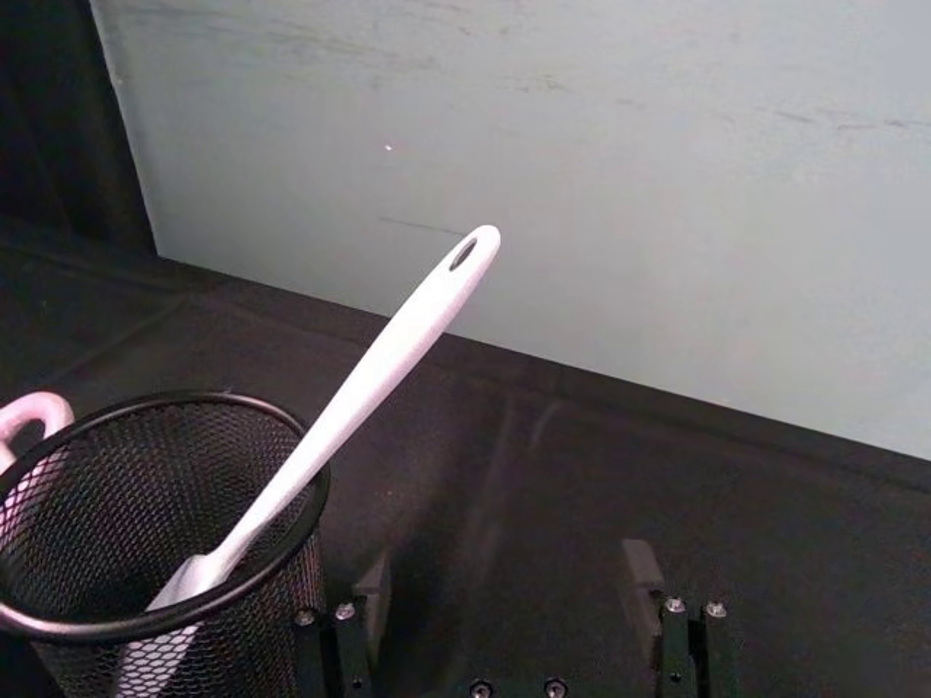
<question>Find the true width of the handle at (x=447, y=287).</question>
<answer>1.1cm.</answer>
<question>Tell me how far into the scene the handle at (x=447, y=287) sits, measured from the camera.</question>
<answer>14.0cm.</answer>
